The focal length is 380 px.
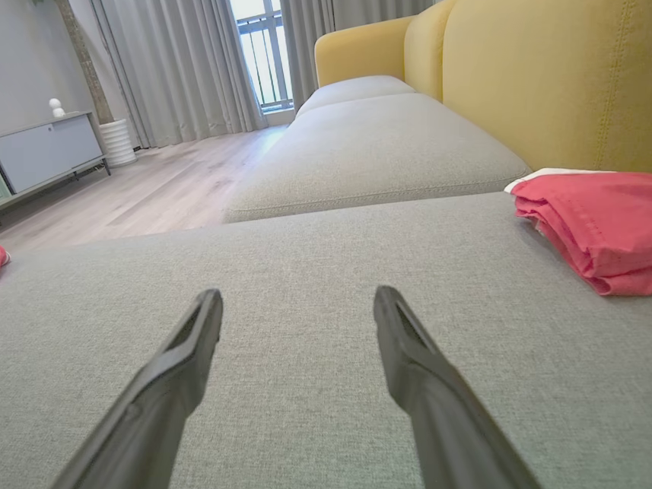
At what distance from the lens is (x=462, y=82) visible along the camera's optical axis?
1.202m

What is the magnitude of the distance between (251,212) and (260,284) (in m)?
0.366

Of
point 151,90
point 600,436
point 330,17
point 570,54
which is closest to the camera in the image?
point 600,436

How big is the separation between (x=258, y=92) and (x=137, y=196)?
2.028 meters

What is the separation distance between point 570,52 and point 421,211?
14.85 inches

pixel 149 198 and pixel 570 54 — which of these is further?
pixel 149 198

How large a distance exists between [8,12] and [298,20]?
2.223m

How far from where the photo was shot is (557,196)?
0.301 meters

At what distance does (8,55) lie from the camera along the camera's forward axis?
8.104 ft

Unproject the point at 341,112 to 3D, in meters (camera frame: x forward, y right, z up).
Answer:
(1.227, 0.048, 0.417)

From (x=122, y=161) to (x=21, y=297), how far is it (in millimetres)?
3267

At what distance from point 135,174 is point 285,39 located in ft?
6.013

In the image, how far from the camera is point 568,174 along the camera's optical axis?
33.9 centimetres

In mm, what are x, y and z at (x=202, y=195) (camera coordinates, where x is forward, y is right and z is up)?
(2004, -671, 269)

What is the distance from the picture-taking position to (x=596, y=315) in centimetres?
24.1

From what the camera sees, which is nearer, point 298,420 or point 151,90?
point 298,420

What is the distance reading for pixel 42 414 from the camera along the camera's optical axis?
21.8 centimetres

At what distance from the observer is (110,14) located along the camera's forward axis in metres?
3.423

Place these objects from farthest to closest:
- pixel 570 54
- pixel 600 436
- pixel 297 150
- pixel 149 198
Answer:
pixel 149 198 → pixel 297 150 → pixel 570 54 → pixel 600 436

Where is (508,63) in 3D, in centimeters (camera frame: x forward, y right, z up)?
(81.8, 37.2, 37.1)

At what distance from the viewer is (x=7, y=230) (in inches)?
77.78

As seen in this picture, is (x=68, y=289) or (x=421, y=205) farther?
(x=421, y=205)

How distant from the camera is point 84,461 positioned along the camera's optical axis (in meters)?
0.054
